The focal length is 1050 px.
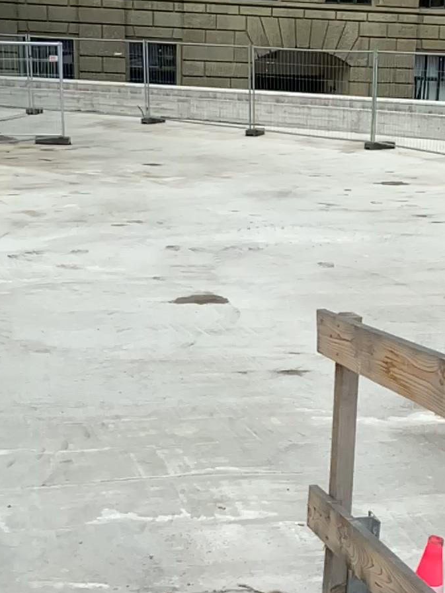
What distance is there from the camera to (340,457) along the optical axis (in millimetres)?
3004

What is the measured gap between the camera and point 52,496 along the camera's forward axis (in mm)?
4409

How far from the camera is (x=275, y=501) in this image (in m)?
4.36

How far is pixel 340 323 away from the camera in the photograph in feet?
9.25

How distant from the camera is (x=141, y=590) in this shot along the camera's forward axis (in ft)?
11.7
